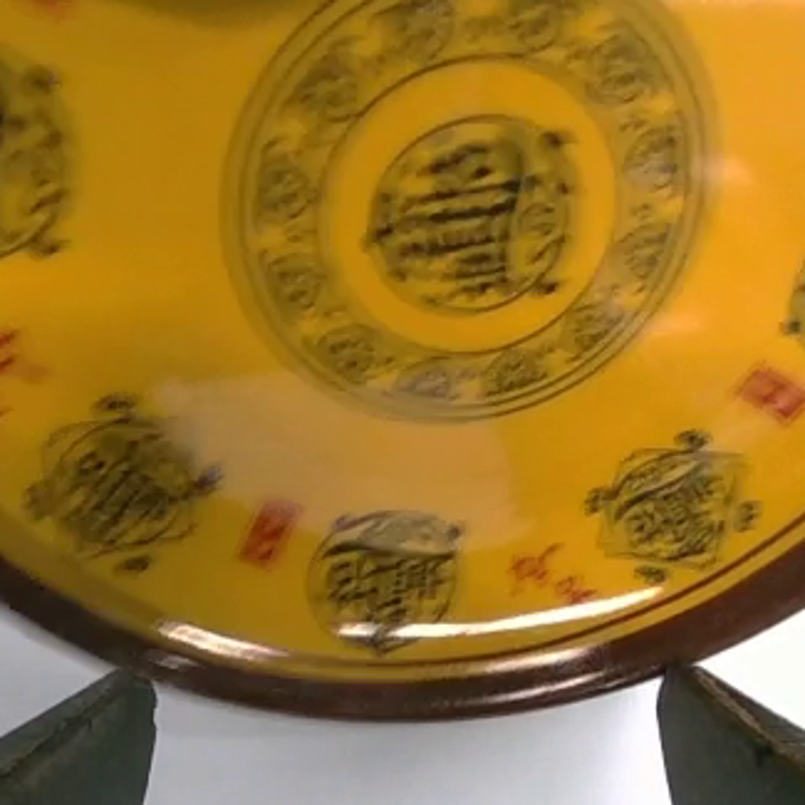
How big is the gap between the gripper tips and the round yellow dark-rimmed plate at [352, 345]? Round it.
~5 centimetres

